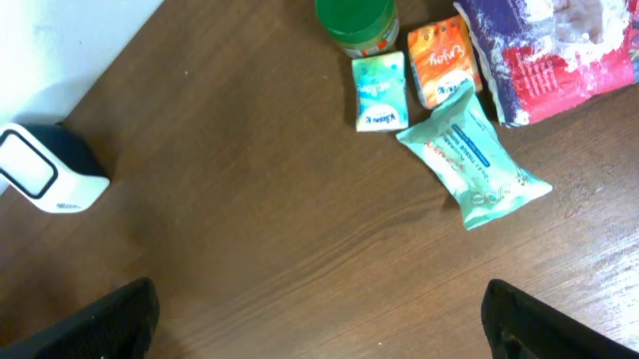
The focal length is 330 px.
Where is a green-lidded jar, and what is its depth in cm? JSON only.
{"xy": [360, 21], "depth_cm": 27.0}
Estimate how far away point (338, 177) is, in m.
0.375
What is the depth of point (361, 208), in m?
0.369
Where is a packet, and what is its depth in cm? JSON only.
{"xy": [453, 141], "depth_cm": 29.5}
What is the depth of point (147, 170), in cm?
46.7
